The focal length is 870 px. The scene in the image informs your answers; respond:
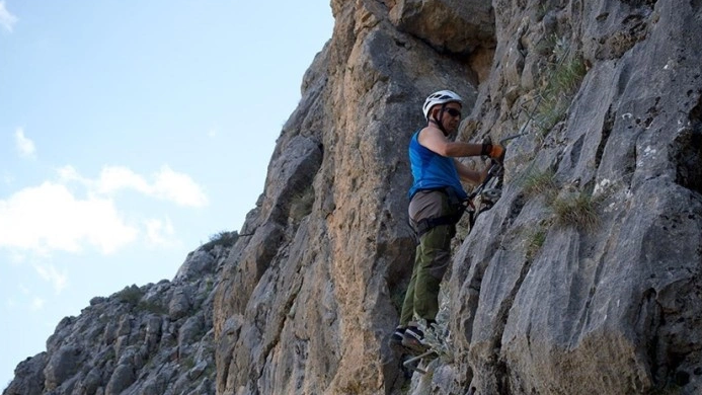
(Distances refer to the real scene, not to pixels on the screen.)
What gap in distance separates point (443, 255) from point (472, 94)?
510 cm

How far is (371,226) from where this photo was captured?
1134 cm

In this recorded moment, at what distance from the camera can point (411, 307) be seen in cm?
893

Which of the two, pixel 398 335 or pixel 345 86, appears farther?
pixel 345 86

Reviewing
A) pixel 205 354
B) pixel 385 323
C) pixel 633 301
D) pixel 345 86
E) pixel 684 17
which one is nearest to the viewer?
pixel 633 301

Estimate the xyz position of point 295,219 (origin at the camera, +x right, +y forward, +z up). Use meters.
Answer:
(-1.09, 17.15, -0.43)

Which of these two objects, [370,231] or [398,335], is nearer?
[398,335]

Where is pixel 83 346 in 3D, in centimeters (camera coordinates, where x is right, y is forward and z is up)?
(-946, 3084, -528)

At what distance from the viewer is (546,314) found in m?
5.81

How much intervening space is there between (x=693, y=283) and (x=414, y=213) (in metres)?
4.04

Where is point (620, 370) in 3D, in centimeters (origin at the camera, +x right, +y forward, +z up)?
(162, 525, -104)

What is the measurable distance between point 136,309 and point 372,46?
825 inches

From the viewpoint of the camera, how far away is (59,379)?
97.7ft

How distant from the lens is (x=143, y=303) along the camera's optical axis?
105 ft

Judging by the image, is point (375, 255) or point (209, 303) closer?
point (375, 255)

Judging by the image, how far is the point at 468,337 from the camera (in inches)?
282

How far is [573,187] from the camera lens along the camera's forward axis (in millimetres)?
6601

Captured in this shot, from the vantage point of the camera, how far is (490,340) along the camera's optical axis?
6.55m

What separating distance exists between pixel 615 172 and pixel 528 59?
163 inches

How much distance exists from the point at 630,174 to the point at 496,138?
14.1 feet

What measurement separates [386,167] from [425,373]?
12.7 ft

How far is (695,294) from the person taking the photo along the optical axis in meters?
5.28

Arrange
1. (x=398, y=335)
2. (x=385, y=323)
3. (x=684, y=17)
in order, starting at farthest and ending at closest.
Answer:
(x=385, y=323), (x=398, y=335), (x=684, y=17)
